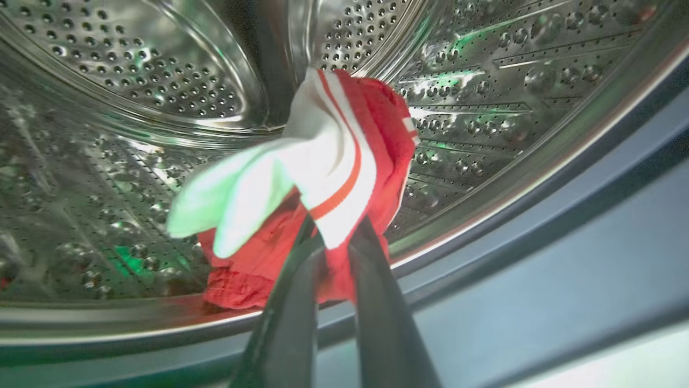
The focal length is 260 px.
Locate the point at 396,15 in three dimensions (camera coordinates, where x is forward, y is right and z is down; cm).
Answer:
(37.6, 7.7, -24.5)

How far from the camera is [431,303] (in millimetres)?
185

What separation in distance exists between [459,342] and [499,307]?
33 mm

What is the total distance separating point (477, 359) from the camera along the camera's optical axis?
157mm

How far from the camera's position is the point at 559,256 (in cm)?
15.4

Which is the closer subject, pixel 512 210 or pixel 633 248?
pixel 633 248

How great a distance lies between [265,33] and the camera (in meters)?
0.335

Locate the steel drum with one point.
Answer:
(135, 81)

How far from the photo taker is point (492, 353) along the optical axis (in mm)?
155

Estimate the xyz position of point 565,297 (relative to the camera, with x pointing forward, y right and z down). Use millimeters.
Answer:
(146, 126, 63)

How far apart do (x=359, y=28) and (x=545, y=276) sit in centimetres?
36.3

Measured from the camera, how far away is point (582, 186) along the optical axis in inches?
5.97

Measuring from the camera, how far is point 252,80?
38.3 cm

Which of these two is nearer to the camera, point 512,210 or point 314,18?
point 512,210

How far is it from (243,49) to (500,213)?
355 millimetres

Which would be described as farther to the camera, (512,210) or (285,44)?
(285,44)

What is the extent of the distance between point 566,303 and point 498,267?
1.56 inches

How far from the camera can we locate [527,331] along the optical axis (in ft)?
0.497
